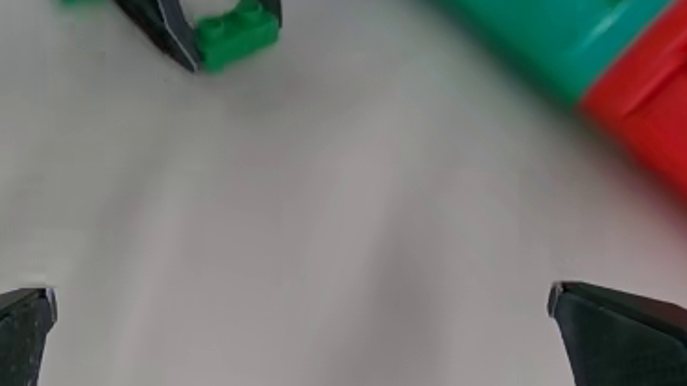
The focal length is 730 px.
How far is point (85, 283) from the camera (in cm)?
21.8
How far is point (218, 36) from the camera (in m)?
0.258
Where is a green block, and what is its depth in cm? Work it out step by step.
Position in the image: (242, 32)
Edges: (226, 13), (247, 57)
Apparent span = √((247 - 226)² + (57 - 13)²) = 49 px
Actual span ≈ 1.7 cm
Distance from the camera = focal length × actual span / apparent span = 730 × 1.7 / 49 = 25.3 cm
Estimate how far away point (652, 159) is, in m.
0.228
